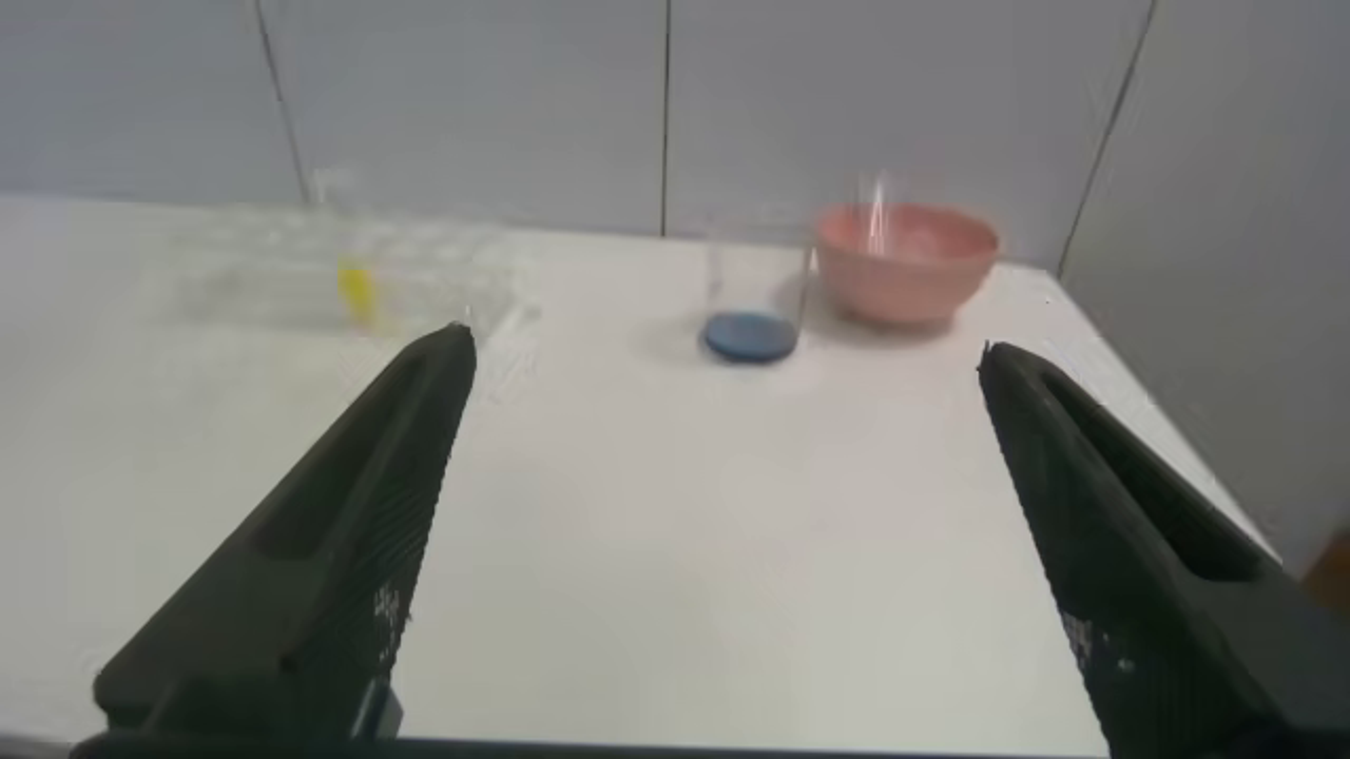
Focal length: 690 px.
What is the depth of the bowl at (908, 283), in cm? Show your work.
Real size ≈ 12.7 cm
Edge pixels: (819, 263), (994, 263)
Size in pixels = 994 - 819 = 175 px
Depth = focal length · real size / size in pixels = 690 · 12.7 / 175 = 50.1 cm
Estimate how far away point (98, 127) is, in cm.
73.7
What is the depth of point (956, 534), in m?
0.361
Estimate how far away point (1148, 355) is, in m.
0.709
